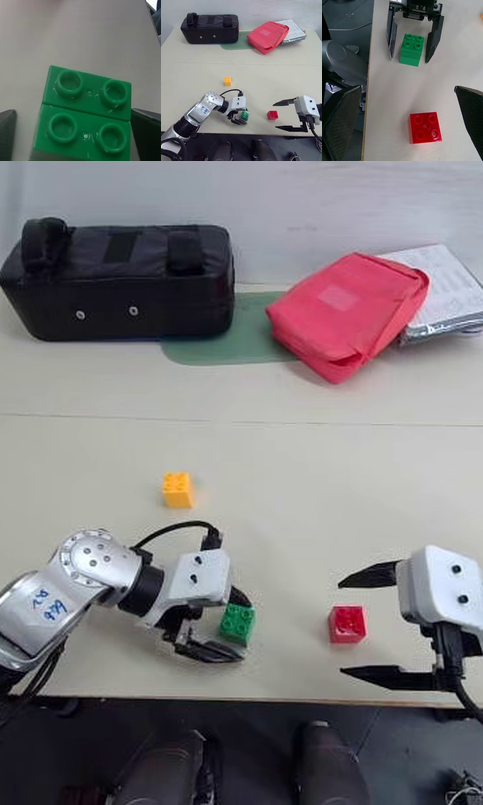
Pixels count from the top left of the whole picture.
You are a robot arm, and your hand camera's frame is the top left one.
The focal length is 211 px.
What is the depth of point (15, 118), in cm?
9.9
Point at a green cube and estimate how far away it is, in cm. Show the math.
Location: (84, 128)
Opposite edges: (36, 132), (130, 152)
Apparent size = √((130 - 36)² + (152 - 132)²) = 96 px
Real size ≈ 3.4 cm
Distance = focal length × real size / apparent size = 211 × 3.4 / 96 = 7.5 cm
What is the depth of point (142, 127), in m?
0.091
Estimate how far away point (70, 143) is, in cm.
7.6
